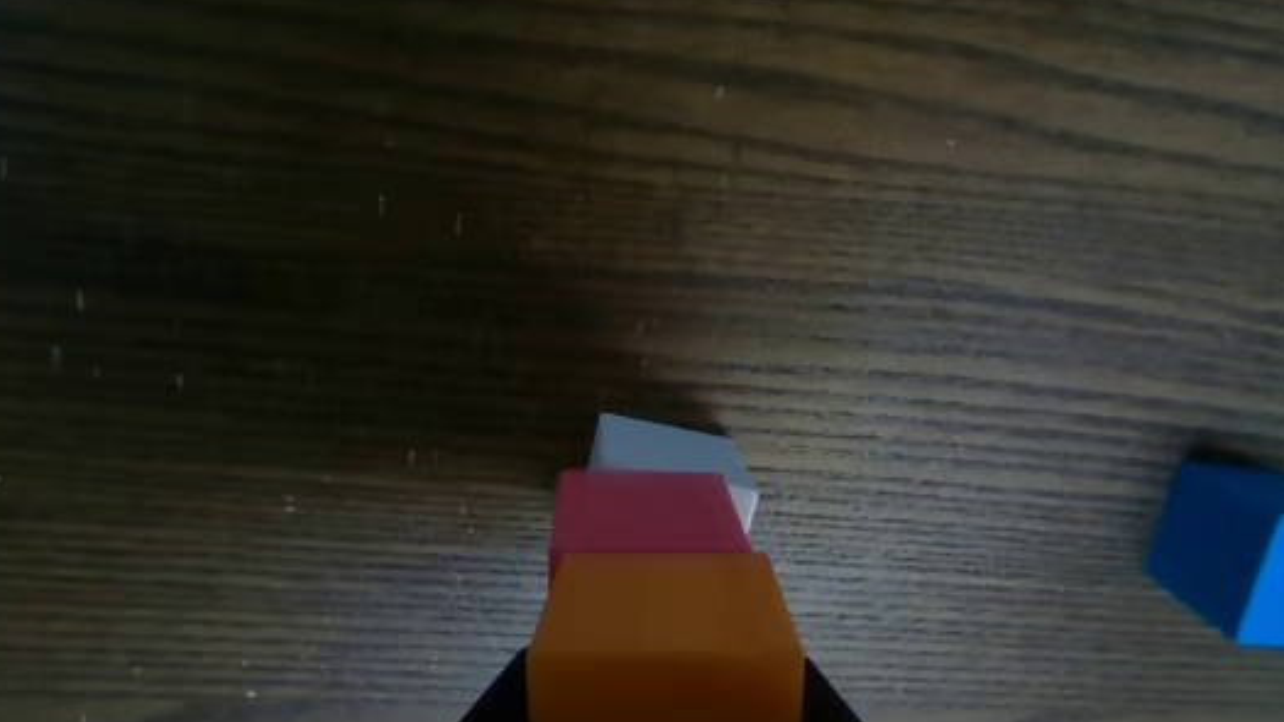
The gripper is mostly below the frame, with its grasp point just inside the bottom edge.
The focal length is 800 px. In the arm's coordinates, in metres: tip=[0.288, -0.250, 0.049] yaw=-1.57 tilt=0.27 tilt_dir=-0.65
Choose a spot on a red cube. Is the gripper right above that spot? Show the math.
Red cube: pixel (649, 515)
Going straight down, the gripper lands at: (657, 702)
Error right in the image ~ 0.000 m
Error up in the image ~ 0.016 m
Image right, in the arm's axes = (cos(yaw), sin(yaw)) = (cos(-1.57), sin(-1.57)) = (0.001, -1.000)
Image up, in the arm's axes = (-sin(yaw), cos(yaw)) = (1.000, 0.001)
Move = error right * image right + error up * image up = 0.000 * (0.001, -1.000) + 0.016 * (1.000, 0.001) = (0.016, 0.000) m
Target = tip + move = (0.288, -0.250) + (0.016, 0.000) = (0.304, -0.250) m
Distance to move = sqrt(0.016**2 + 0.000**2) = 0.016 m
Lined up (within 0.02 m)? 0.016 < 0.02, so yes
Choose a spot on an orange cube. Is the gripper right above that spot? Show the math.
Orange cube: pixel (666, 676)
Going straight down, the gripper lands at: (657, 702)
Error right in the image ~ -0.001 m
Error up in the image ~ 0.013 m
Image right, in the arm's axes = (cos(yaw), sin(yaw)) = (cos(-1.57), sin(-1.57)) = (0.001, -1.000)
Image up, in the arm's axes = (-sin(yaw), cos(yaw)) = (1.000, 0.001)
Move = error right * image right + error up * image up = -0.001 * (0.001, -1.000) + 0.013 * (1.000, 0.001) = (0.013, 0.001) m
Target = tip + move = (0.288, -0.250) + (0.013, 0.001) = (0.301, -0.249) m
Distance to move = sqrt(0.013**2 + 0.001**2) = 0.013 m
Lined up (within 0.02 m)? 0.013 < 0.02, so yes
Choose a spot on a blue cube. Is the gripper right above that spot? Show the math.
Blue cube: pixel (1277, 549)
Going straight down, the gripper lands at: (657, 702)
Error right in the image ~ 0.112 m
Error up in the image ~ -0.001 m
Image right, in the arm's axes = (cos(yaw), sin(yaw)) = (cos(-1.57), sin(-1.57)) = (0.001, -1.000)
Image up, in the arm's axes = (-sin(yaw), cos(yaw)) = (1.000, 0.001)
Move = error right * image right + error up * image up = 0.112 * (0.001, -1.000) + (-0.001) * (1.000, 0.001) = (-0.001, -0.112) m
Target = tip + move = (0.288, -0.250) + (-0.001, -0.112) = (0.287, -0.362) m
Distance to move = sqrt((-0.001)**2 + (-0.112)**2) = 0.112 m
Lined up (within 0.02 m)? 0.112 >= 0.02, so no
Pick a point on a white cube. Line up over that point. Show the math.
White cube: pixel (678, 446)
Going straight down, the gripper lands at: (657, 702)
Error right in the image ~ 0.009 m
Error up in the image ~ 0.015 m
Image right, in the arm's axes = (cos(yaw), sin(yaw)) = (cos(-1.57), sin(-1.57)) = (0.001, -1.000)
Image up, in the arm's axes = (-sin(yaw), cos(yaw)) = (1.000, 0.001)
Move = error right * image right + error up * image up = 0.009 * (0.001, -1.000) + 0.015 * (1.000, 0.001) = (0.015, -0.009) m
Target = tip + move = (0.288, -0.250) + (0.015, -0.009) = (0.303, -0.259) m
Distance to move = sqrt(0.015**2 + (-0.009)**2) = 0.017 m
Already lined up (within 0.02 m)? 0.017 < 0.02, so yes
